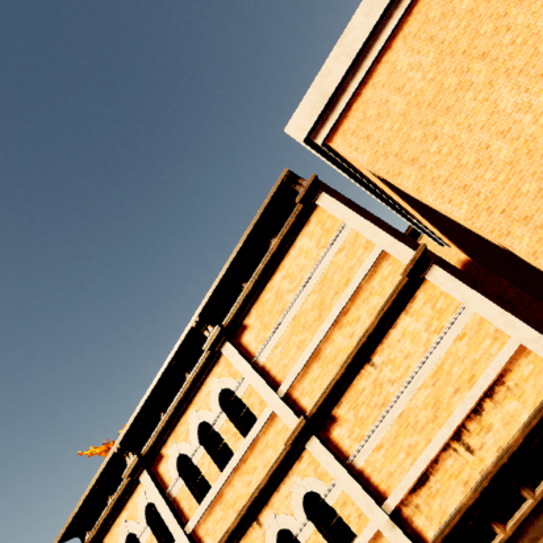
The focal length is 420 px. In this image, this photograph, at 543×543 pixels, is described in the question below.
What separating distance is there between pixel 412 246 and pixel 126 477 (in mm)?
8744

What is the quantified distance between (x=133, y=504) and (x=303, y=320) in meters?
6.54

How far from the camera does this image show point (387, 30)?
8.49 meters

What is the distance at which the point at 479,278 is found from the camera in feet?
68.2

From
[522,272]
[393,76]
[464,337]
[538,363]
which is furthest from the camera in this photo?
[522,272]

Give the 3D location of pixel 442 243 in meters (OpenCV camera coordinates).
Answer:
(8.76, -1.45, 20.93)

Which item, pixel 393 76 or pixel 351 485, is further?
pixel 393 76

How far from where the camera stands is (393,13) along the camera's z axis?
8443 millimetres

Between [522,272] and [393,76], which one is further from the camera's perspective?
[522,272]

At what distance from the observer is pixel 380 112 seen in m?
8.49

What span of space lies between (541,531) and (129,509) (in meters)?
9.07

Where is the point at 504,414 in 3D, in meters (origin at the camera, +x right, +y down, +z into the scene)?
(3.74, 2.27, 6.73)

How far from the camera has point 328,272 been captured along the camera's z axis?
874cm

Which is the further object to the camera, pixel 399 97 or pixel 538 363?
pixel 399 97

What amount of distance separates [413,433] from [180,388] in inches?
221

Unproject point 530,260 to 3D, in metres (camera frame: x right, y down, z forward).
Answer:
(4.46, -0.19, 6.99)

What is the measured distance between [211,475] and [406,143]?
27.2 feet

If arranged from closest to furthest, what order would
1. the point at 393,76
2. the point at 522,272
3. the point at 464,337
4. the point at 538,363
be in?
the point at 538,363 < the point at 464,337 < the point at 393,76 < the point at 522,272

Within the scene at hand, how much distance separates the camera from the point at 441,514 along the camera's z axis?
23.3 feet

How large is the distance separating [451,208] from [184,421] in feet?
25.3

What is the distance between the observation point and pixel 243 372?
372 inches

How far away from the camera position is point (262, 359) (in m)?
9.39

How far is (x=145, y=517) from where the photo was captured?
10.8 m
